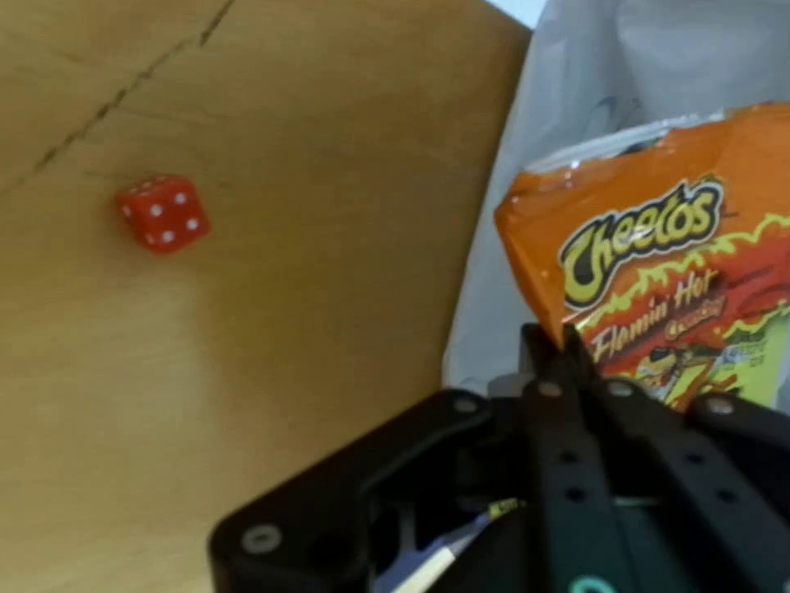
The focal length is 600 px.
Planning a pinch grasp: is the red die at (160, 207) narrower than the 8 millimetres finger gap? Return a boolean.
false
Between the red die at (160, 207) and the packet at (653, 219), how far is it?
125 millimetres
